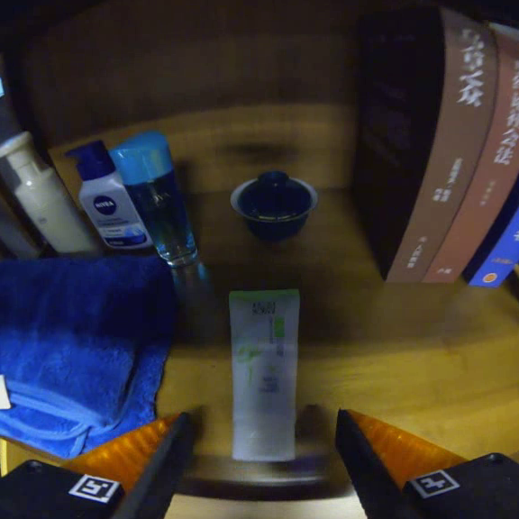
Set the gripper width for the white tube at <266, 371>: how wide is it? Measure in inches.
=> 2
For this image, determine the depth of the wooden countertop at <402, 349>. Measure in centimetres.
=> 20
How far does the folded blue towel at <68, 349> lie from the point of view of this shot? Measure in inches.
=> 6
